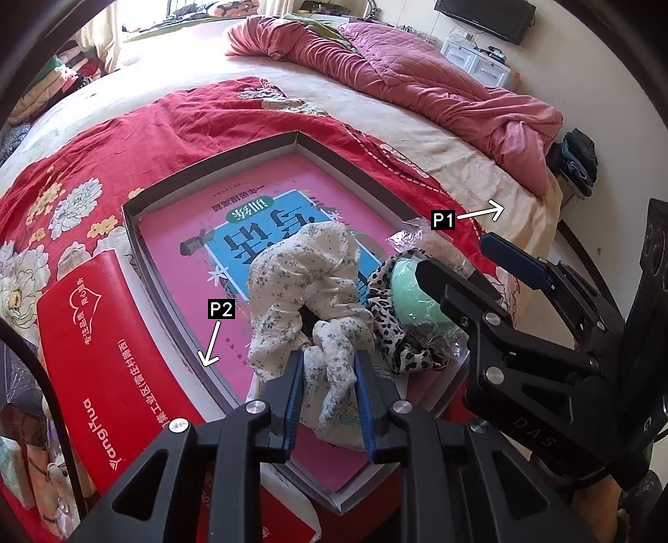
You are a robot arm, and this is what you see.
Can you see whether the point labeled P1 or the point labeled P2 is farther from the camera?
point labeled P1

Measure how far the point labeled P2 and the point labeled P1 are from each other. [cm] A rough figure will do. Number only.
46

